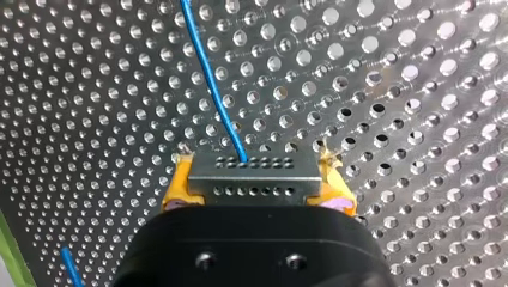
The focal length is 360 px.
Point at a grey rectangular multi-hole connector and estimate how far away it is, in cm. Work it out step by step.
Location: (277, 179)
Edges: (189, 180), (320, 177)
Span in the image = sqrt((320 - 189)^2 + (180 - 177)^2) = 131 px
Physical span: about 4.1 cm
Distance from the camera = focal length * physical span / span in the image = 360 * 4.1 / 131 = 11.3 cm
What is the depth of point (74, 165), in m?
0.346
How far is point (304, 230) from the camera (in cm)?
8.1
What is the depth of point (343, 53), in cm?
22.0
